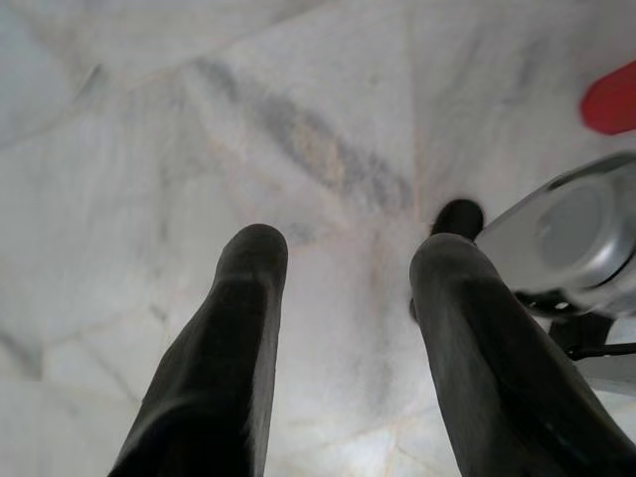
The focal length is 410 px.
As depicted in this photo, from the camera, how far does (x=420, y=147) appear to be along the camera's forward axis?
0.594m

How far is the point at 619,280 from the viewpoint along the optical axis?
9.60 inches

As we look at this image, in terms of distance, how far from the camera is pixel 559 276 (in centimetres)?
27.2

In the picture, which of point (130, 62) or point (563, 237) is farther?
point (130, 62)

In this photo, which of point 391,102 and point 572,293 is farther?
point 391,102

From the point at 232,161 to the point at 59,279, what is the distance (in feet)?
1.136

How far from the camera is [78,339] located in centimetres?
65.9

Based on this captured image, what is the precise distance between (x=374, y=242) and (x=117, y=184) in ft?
1.349

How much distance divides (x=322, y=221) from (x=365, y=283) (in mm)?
115

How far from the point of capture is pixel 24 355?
66.7 centimetres

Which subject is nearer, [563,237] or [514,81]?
[563,237]

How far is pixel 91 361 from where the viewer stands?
2.165ft

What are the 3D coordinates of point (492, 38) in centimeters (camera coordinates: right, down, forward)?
(24.9, -29.0, 57.6)

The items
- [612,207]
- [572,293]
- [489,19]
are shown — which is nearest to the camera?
[612,207]

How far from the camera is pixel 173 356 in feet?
0.222

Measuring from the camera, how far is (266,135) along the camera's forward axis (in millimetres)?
609

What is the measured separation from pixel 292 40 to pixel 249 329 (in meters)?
0.615

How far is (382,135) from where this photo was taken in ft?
1.957

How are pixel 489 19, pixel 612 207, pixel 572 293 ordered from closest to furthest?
1. pixel 612 207
2. pixel 572 293
3. pixel 489 19

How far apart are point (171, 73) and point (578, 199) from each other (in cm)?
57.5

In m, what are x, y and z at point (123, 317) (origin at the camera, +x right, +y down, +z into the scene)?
(-0.318, 0.127, 0.651)

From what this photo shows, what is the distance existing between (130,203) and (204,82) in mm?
220

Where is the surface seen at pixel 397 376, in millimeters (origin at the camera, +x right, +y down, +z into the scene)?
(119, 212, 624)
